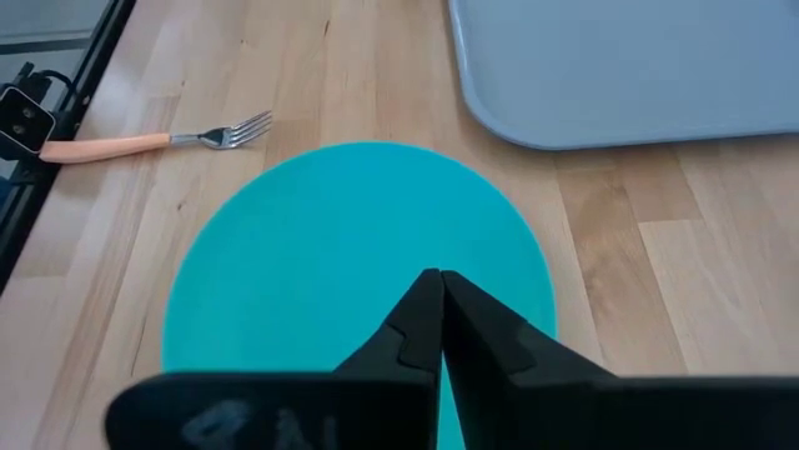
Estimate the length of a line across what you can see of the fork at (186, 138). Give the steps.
Actual span: about 19.6 cm
Endpoints: (42, 159), (270, 126)
Apparent span = sqrt((270 - 42)^2 + (159 - 126)^2) = 230 px
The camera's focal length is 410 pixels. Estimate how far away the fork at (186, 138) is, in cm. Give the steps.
Distance from the camera = focal length * actual span / apparent span = 410 * 19.6 / 230 = 34.9 cm
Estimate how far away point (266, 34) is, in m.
0.42
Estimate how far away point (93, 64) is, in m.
0.41
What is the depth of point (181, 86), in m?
0.39
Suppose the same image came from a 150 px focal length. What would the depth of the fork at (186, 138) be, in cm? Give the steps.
Distance from the camera = focal length * actual span / apparent span = 150 * 19.6 / 230 = 12.8 cm
